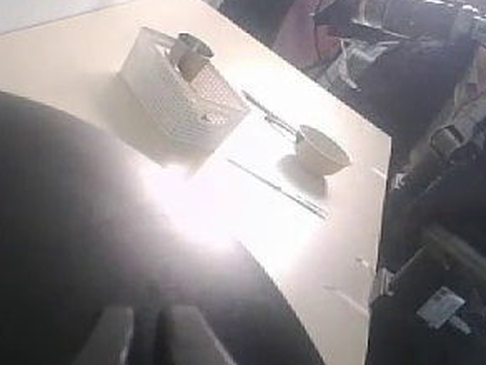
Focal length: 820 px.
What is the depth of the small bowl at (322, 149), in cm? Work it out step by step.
Physical size ~ 9.5 cm
Edge pixels: (295, 138), (342, 169)
Apparent size = sqrt((342 - 295)**2 + (169 - 138)**2) = 56 px
Distance from the camera = focal length * physical size / apparent size = 820 * 9.5 / 56 = 139.1 cm
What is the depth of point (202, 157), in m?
1.199
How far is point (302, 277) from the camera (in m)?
1.045
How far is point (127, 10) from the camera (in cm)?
159.6
